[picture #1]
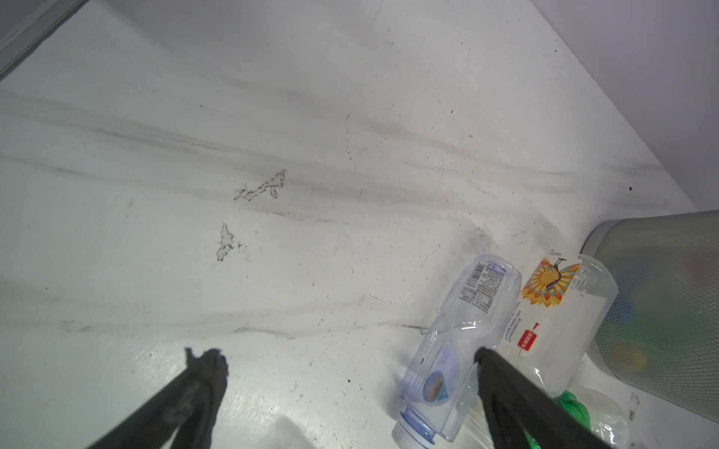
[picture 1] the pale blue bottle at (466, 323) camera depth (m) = 0.23
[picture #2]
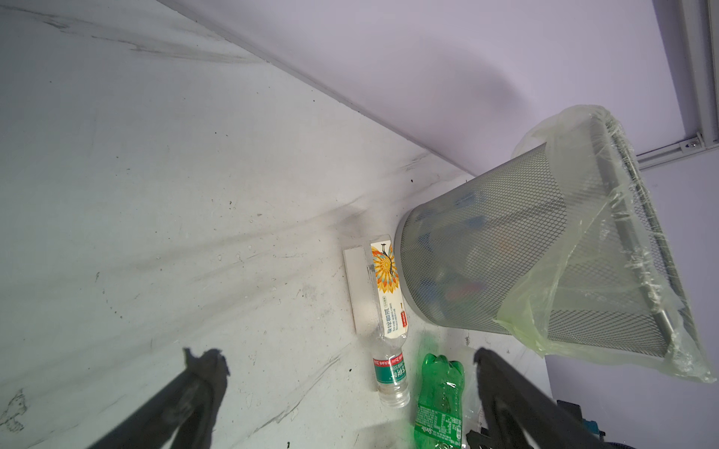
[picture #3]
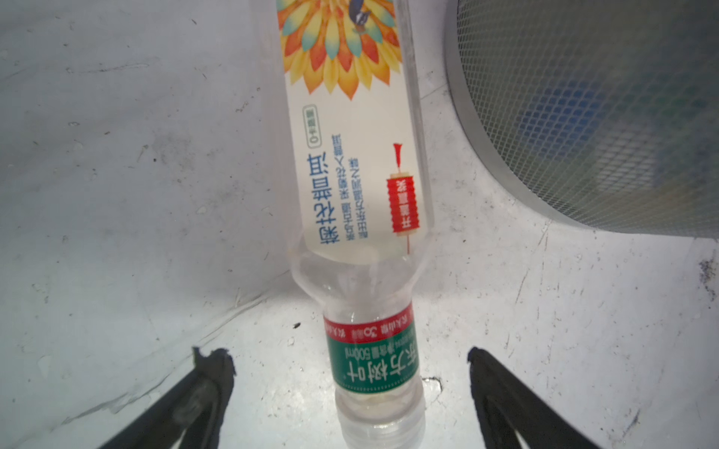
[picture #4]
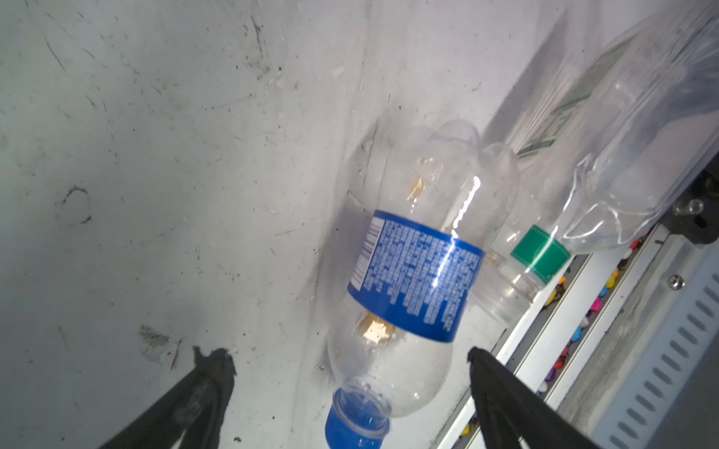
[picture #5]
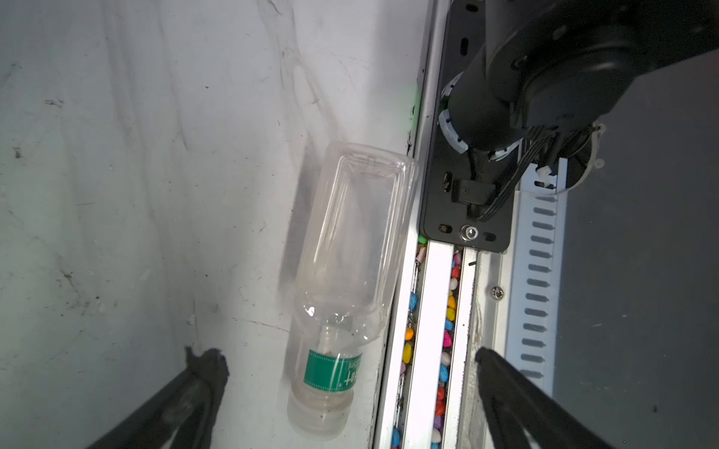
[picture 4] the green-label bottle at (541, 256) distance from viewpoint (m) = 0.12
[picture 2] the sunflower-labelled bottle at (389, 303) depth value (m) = 0.32
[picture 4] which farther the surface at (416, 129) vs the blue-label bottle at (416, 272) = surface at (416, 129)
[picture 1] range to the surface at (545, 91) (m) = 0.35
